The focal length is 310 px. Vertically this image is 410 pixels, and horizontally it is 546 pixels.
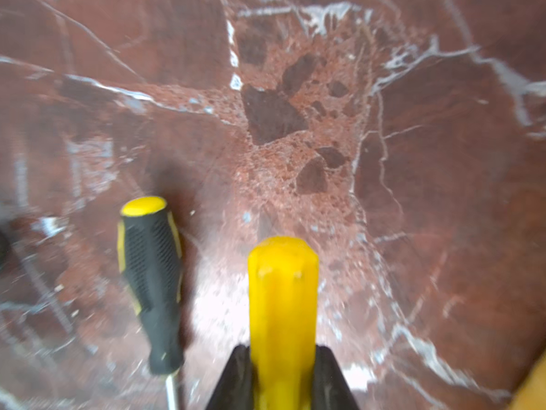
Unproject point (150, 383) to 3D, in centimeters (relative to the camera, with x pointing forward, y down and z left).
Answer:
(18.2, 9.1, 6.8)

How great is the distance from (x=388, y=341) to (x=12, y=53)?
22.5 cm

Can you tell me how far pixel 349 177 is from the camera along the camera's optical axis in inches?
5.56

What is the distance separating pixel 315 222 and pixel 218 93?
72mm

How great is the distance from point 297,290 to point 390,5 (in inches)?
4.55

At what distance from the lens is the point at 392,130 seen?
0.134m

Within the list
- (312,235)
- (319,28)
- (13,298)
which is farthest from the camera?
(13,298)

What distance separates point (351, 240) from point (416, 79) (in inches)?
2.86

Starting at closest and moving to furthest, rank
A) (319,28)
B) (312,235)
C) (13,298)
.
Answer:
(319,28) → (312,235) → (13,298)

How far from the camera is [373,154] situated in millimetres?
137

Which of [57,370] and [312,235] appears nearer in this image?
[312,235]

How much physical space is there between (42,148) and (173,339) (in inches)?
4.34

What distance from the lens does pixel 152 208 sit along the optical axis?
13.5 centimetres

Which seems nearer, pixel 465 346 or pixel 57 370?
pixel 465 346

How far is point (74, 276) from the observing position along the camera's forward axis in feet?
0.564

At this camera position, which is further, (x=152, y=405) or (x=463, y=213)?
(x=152, y=405)

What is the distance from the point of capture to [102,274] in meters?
0.169

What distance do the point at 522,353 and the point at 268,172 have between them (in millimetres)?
145

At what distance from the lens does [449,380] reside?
0.520 feet

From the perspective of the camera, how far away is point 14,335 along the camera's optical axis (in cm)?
18.6

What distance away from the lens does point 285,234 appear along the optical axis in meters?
0.151

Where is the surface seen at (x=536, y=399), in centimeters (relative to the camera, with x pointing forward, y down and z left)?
(13.8, 7.8, -11.5)

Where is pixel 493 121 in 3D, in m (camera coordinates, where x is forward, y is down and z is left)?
(0.128, -0.033, -0.094)
